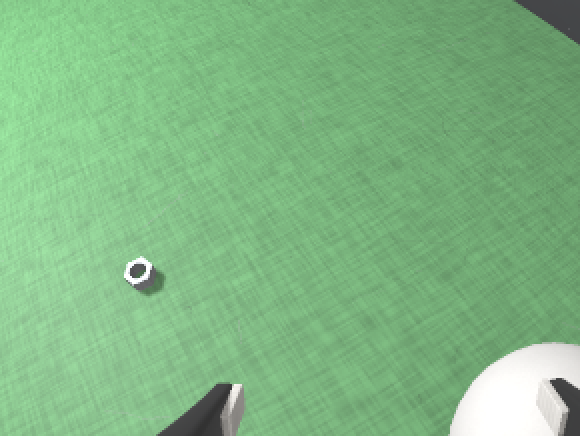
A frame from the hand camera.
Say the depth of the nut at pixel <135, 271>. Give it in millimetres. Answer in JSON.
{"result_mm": 238}
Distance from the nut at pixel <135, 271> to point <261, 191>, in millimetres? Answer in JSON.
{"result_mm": 73}
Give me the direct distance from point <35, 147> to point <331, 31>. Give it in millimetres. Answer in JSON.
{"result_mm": 209}
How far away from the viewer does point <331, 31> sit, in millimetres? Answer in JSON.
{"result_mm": 338}
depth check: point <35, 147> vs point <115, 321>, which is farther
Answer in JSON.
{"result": "point <35, 147>"}
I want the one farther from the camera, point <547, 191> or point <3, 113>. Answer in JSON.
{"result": "point <3, 113>"}
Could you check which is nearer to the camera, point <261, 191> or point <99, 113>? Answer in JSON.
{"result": "point <261, 191>"}
